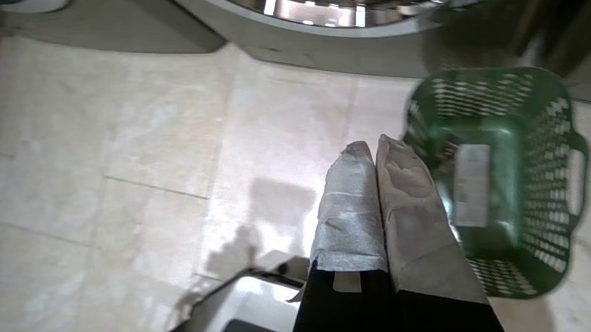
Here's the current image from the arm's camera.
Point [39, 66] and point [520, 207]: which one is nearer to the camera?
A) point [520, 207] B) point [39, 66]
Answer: A
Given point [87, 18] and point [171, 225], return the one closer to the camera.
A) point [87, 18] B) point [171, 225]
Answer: A
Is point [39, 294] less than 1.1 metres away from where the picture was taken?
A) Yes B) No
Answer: B
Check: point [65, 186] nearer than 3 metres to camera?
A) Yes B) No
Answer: A
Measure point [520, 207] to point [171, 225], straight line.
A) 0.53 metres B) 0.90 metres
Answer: B
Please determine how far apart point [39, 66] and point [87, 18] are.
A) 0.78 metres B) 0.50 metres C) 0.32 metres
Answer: B
